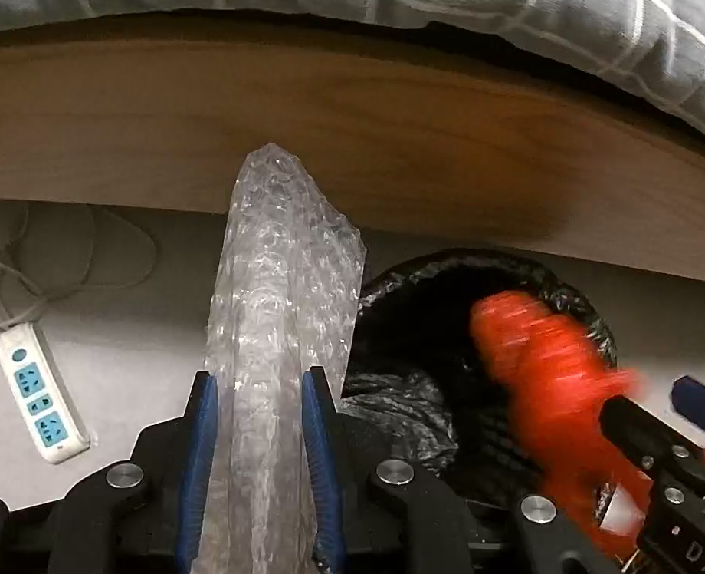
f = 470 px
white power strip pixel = (41, 395)
